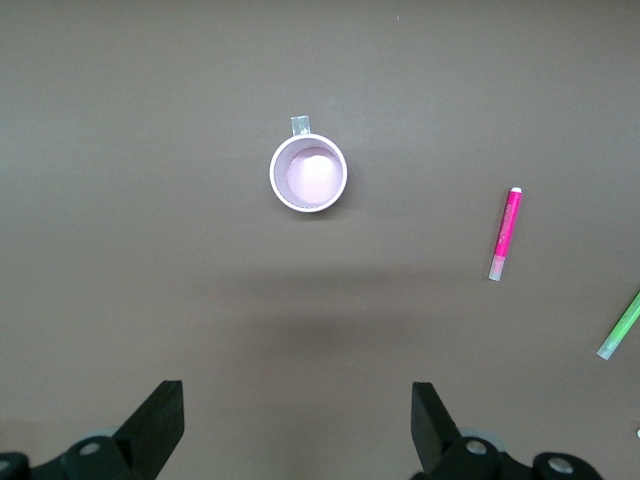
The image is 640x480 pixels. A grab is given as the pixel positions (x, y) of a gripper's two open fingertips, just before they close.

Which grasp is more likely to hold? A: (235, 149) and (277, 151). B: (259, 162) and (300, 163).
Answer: B

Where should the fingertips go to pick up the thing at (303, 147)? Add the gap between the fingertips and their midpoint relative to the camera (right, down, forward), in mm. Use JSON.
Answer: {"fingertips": [[269, 185], [319, 131]], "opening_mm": 90, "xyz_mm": [-35, -105, 475]}

